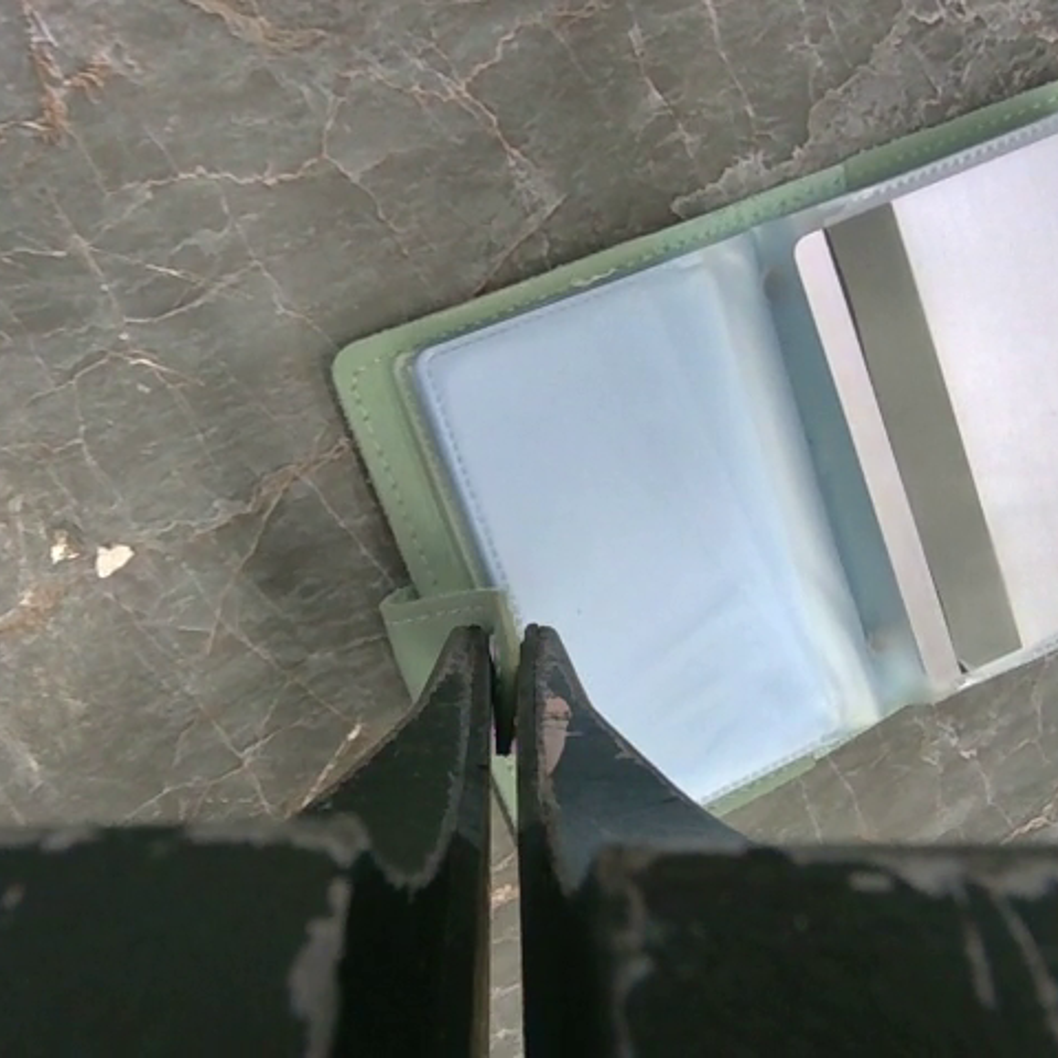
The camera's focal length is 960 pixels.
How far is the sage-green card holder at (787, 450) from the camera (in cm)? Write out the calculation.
Actual size: about 9.9 cm
Edge pixels: (703, 217), (888, 713)
Size in pixels = sqrt((888 - 703)^2 + (713 - 217)^2) = 529 px
Depth = focal length * actual size / size in pixels = 960 * 9.9 / 529 = 18.0 cm
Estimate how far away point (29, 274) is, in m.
0.143
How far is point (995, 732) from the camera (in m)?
0.202
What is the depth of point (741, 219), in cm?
17.1
